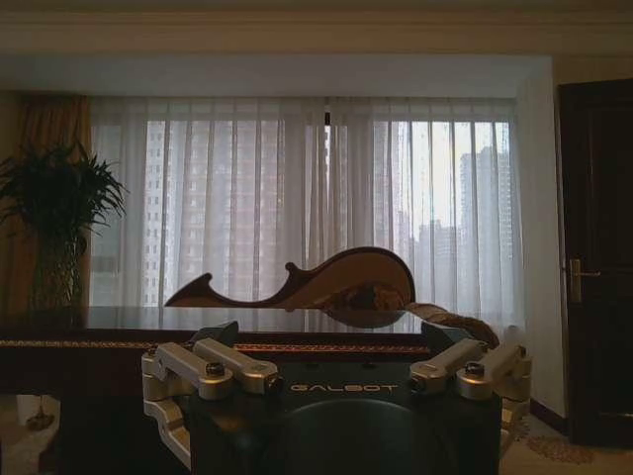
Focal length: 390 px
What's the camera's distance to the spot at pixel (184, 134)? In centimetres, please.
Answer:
It's about 320.4 centimetres away.
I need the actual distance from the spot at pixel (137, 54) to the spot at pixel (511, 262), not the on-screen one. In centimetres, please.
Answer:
That's roughly 308.2 centimetres.
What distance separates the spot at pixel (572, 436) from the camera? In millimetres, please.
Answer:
The depth is 2060 millimetres.
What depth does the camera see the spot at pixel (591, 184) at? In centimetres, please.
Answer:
210.2 centimetres.
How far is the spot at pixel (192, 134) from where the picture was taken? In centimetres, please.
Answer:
It's roughly 319.6 centimetres from the lens.
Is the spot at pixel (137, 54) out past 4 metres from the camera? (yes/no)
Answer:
No
